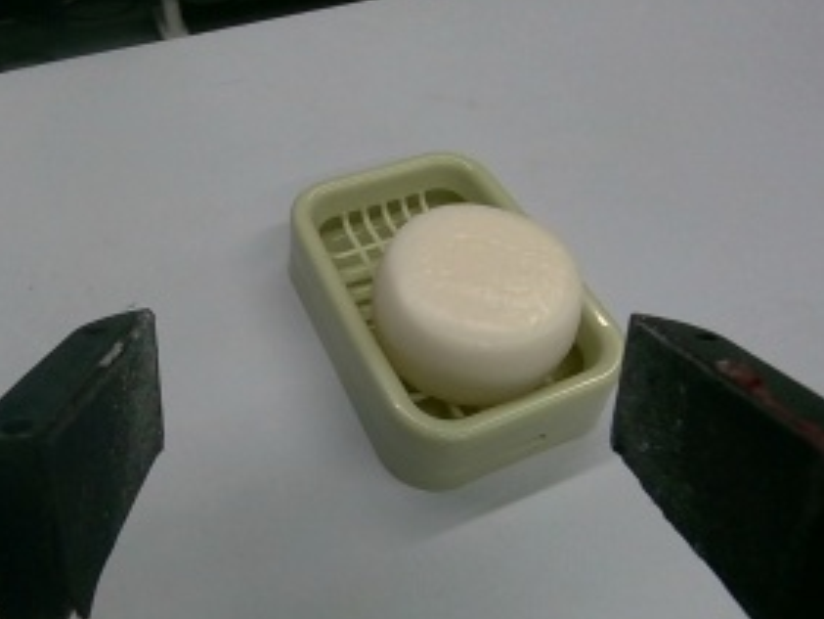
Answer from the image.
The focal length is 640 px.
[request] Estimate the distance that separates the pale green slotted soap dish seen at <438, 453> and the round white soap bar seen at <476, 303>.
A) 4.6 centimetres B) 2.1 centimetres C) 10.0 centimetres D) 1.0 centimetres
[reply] A)
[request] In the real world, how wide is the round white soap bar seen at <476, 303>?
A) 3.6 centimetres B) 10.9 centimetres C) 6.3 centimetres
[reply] C)
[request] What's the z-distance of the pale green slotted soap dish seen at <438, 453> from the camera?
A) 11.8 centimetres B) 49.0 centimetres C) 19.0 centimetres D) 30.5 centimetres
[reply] C)
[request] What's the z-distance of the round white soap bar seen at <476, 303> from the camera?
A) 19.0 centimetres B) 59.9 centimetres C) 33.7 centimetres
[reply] A)
